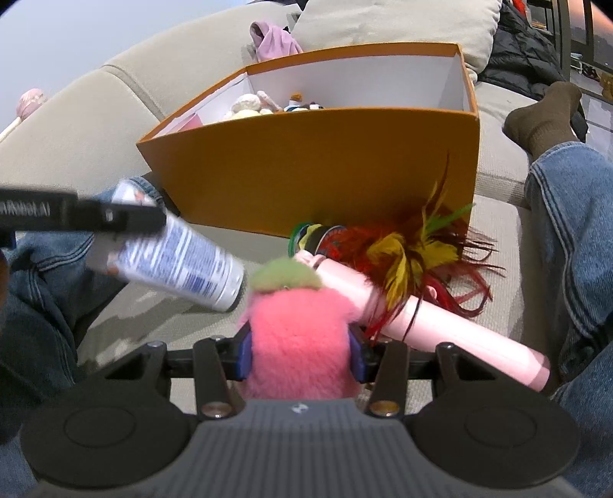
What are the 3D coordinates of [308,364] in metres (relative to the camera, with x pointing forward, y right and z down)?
(0.099, 0.002, 0.038)

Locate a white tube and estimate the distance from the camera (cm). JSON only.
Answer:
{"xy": [180, 264], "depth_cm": 16.8}

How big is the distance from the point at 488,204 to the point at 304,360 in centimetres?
24.1

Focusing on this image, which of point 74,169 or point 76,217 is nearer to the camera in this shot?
point 76,217

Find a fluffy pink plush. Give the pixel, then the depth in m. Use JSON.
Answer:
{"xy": [298, 326], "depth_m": 0.105}

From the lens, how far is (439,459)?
3.7 centimetres

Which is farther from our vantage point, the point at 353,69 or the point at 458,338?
the point at 353,69

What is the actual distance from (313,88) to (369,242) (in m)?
0.267

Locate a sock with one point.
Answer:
[543,118]

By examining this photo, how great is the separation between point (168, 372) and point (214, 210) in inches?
8.30

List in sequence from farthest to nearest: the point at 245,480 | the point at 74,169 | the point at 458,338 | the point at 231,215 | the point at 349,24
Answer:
1. the point at 349,24
2. the point at 74,169
3. the point at 231,215
4. the point at 458,338
5. the point at 245,480

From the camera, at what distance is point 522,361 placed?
11.5cm

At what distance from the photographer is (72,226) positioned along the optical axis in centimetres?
10.0

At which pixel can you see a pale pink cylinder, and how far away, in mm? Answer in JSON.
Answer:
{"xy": [441, 330], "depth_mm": 134}

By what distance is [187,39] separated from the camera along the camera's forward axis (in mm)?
428

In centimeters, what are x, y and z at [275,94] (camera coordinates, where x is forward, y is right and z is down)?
(35.6, -3.7, -23.1)

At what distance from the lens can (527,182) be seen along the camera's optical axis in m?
0.210

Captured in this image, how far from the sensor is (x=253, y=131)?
0.556 ft

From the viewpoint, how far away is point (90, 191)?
1.053 ft

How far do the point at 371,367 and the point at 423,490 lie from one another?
57mm

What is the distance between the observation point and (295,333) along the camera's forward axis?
103mm
